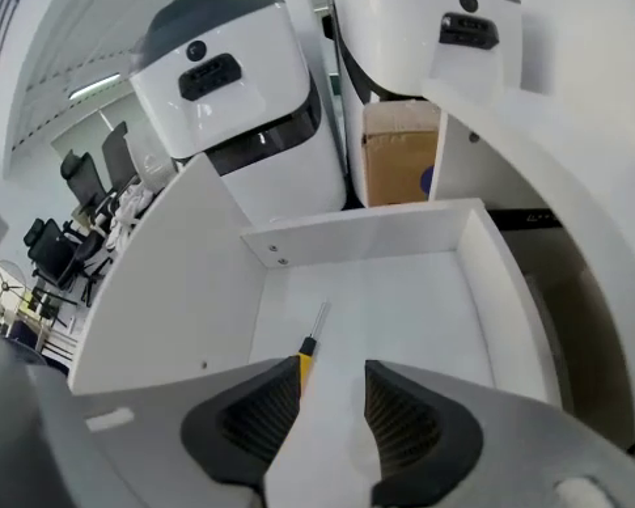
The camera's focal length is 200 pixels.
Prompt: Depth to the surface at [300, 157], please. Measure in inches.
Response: 23.2 inches.

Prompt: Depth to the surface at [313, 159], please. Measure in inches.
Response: 23.9 inches.

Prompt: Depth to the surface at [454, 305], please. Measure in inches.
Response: 8.0 inches.

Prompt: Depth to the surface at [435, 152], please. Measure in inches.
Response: 10.1 inches.

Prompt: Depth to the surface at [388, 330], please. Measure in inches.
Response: 8.3 inches.

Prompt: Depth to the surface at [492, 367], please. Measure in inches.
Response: 5.7 inches.

